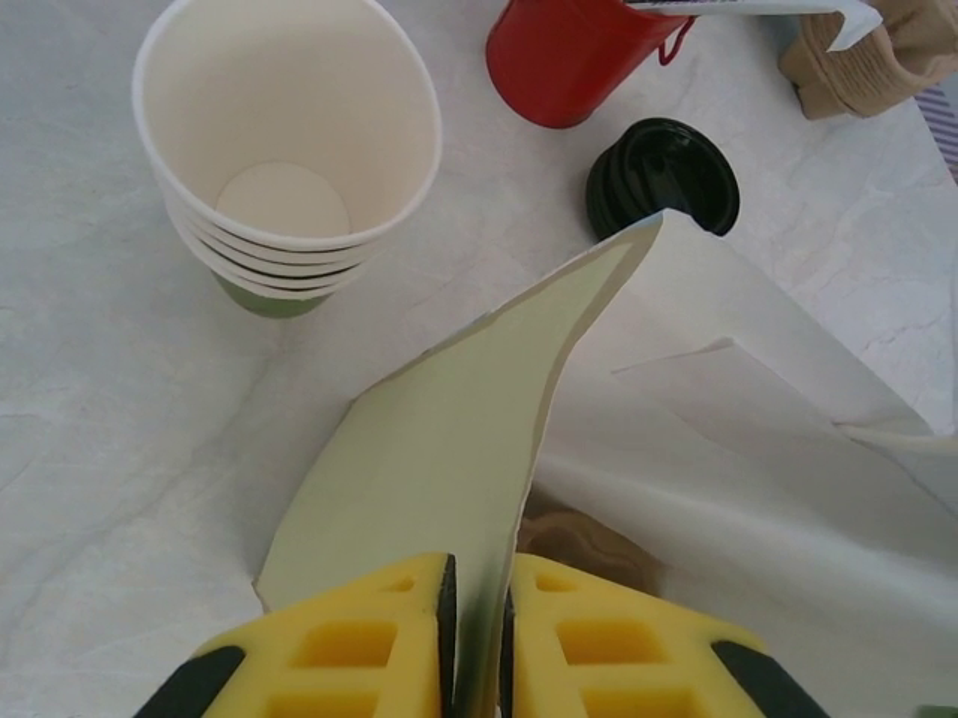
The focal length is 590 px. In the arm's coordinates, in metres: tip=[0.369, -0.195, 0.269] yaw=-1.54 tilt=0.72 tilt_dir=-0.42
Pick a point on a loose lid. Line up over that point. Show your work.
Loose lid: at (666, 171)
Going straight down, the gripper lands at: (475, 583)
Gap right in the picture ≈ 0.213 m
Gap up in the picture ≈ 0.210 m
Picture right, in the arm's axes = (cos(yaw), sin(yaw)) = (cos(-1.54), sin(-1.54)) = (0.031, -1.000)
Picture up, in the arm's axes = (-sin(yaw), cos(yaw)) = (1.000, 0.031)
Move = gap right · picture right + gap up · picture up = 0.213 · (0.031, -1.000) + 0.210 · (1.000, 0.031) = (0.217, -0.206) m
New position = tip + move = (0.369, -0.195) + (0.217, -0.206) = (0.586, -0.401) m
Length of the move = √(0.217² + (-0.206)²) = 0.299 m
Already lined up (within 0.02 m)? 0.299 ≥ 0.02, so no
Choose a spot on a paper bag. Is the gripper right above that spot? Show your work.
Paper bag: at (449, 434)
Going straight down, the gripper lands at: (475, 583)
Gap right in the picture ≈ 0.008 m (measured parallel to the ground, though from here the point appears left of the landing spot)
Gap up in the picture ≈ 0.026 m
Picture right, in the arm's axes = (cos(yaw), sin(yaw)) = (cos(-1.54), sin(-1.54)) = (0.031, -1.000)
Picture up, in the arm's axes = (-sin(yaw), cos(yaw)) = (1.000, 0.031)
Move = gap right · picture right + gap up · picture up = 0.008 · (0.031, -1.000) + 0.026 · (1.000, 0.031) = (0.026, -0.007) m
New position = tip + move = (0.369, -0.195) + (0.026, -0.007) = (0.395, -0.202) m
Length of the move = √(0.026² + (-0.007)²) = 0.027 m
Lined up (within 0.02 m)? 0.027 ≥ 0.02, so no
